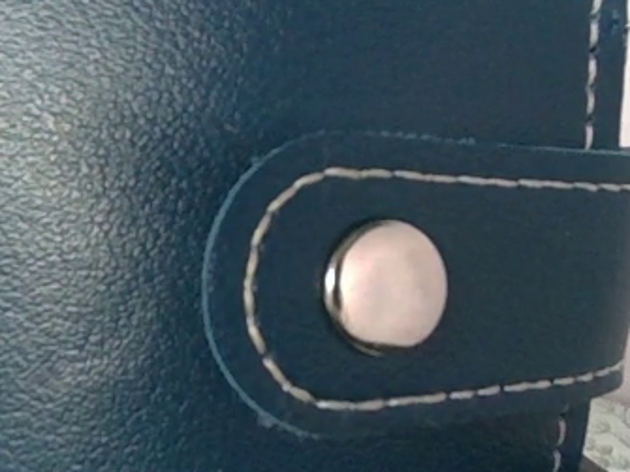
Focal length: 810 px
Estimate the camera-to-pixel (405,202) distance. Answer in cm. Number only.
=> 6.6
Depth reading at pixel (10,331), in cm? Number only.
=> 6.1
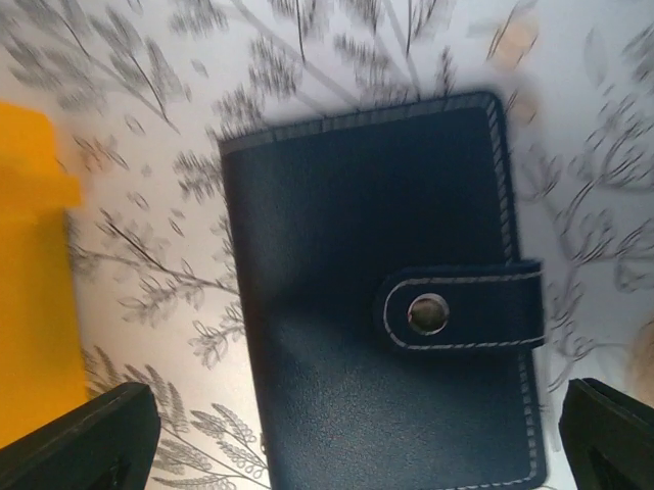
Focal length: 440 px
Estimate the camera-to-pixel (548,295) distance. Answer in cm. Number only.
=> 12.3
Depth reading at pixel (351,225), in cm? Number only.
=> 11.8
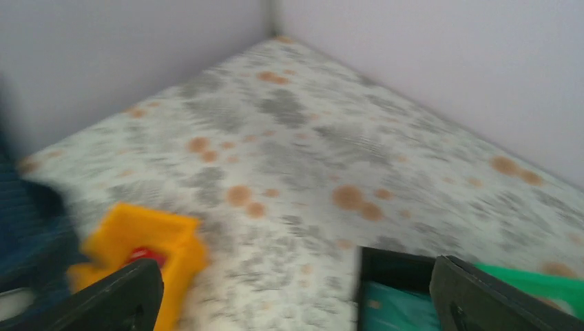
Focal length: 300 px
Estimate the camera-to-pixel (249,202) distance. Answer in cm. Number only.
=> 46.2
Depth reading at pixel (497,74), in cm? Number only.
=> 44.7
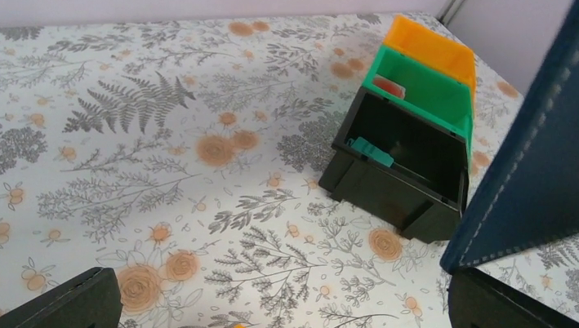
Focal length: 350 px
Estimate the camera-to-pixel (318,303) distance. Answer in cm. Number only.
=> 33.6
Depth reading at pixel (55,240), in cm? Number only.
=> 30.2
